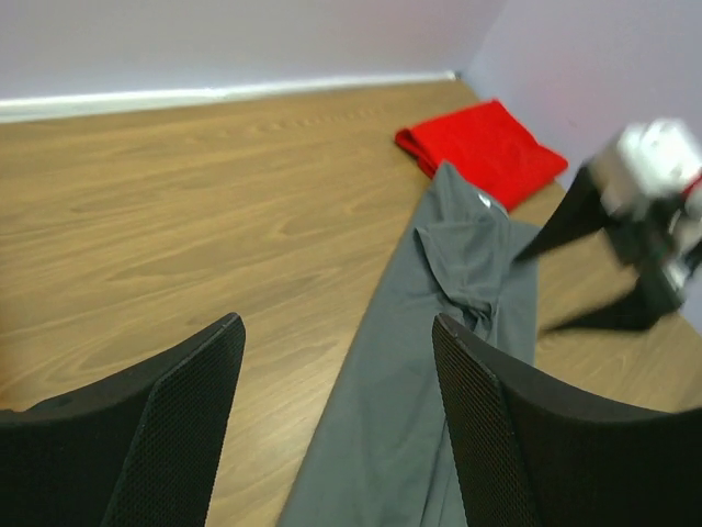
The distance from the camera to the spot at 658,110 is 67 cm.
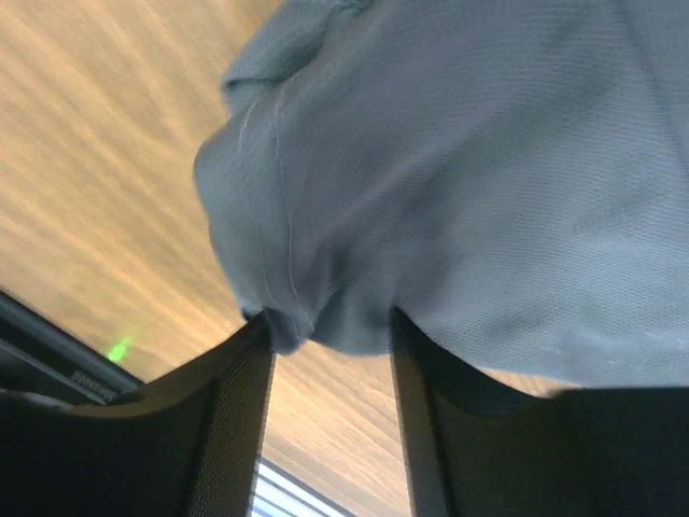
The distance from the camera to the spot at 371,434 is 22 cm.
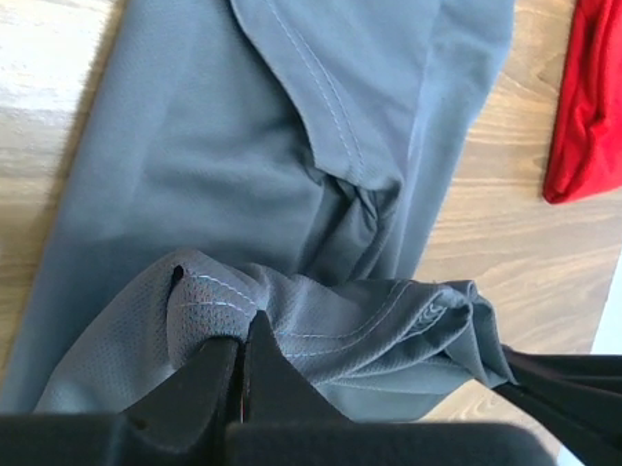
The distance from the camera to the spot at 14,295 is 17 cm.
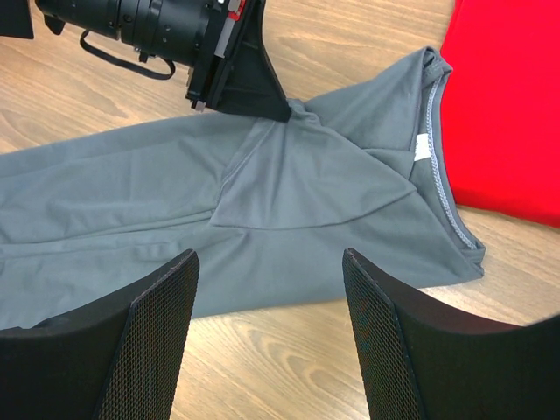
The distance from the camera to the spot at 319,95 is 34 cm.
